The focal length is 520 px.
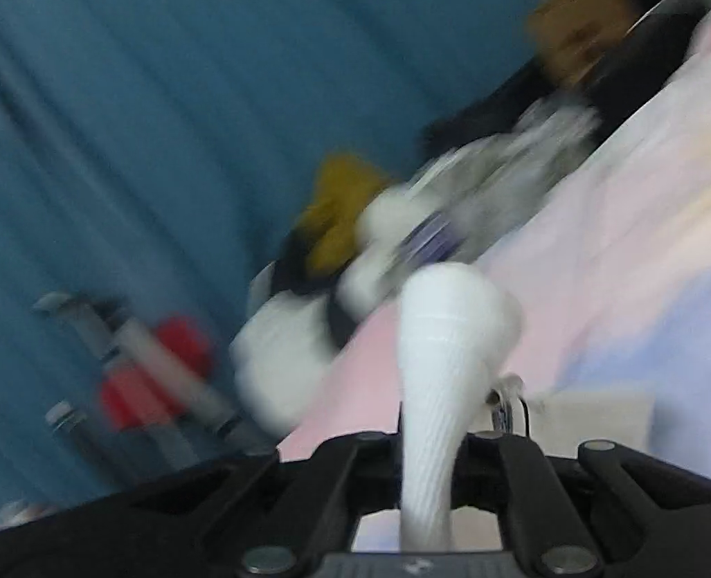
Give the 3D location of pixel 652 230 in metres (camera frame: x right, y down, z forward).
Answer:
(0.240, -0.049, 0.369)

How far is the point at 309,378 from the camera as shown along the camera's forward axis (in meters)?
1.087

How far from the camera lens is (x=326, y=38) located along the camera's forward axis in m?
1.455

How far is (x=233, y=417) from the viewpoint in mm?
1427

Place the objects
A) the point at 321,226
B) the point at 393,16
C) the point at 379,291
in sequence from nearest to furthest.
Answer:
the point at 379,291 → the point at 321,226 → the point at 393,16

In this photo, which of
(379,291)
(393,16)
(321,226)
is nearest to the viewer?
(379,291)

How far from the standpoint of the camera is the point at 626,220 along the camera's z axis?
408 millimetres

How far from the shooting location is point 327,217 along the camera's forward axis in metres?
1.237

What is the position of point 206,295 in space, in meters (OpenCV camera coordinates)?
(-0.473, 0.019, 1.589)

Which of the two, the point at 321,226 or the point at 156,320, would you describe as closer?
the point at 321,226

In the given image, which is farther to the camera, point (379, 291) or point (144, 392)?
point (144, 392)

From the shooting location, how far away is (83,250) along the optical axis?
1.523 metres

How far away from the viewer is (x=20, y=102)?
1383mm

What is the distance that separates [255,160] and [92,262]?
634mm

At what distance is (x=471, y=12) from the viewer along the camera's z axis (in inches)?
57.68

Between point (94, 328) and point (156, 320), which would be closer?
point (94, 328)

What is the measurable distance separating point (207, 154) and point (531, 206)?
99.2 centimetres

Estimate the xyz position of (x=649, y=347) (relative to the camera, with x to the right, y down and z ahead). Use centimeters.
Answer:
(19.8, 4.0, 30.7)

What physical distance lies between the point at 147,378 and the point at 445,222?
3.281 ft

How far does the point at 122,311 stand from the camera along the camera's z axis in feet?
4.421

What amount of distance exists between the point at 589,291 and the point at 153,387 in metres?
1.381

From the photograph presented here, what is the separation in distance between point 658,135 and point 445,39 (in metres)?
1.196

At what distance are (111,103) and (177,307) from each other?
2.264 ft
